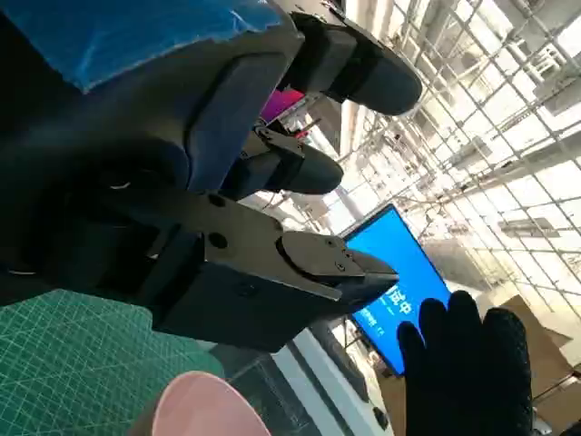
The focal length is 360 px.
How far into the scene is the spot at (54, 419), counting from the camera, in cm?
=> That's 27.7 cm.
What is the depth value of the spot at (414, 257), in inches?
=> 45.6 in or so.
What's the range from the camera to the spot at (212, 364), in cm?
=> The depth is 53.4 cm.
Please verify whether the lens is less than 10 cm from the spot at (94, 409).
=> No.
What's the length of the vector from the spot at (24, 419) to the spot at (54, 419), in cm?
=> Just about 2.3 cm.
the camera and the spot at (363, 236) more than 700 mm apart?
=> Yes.
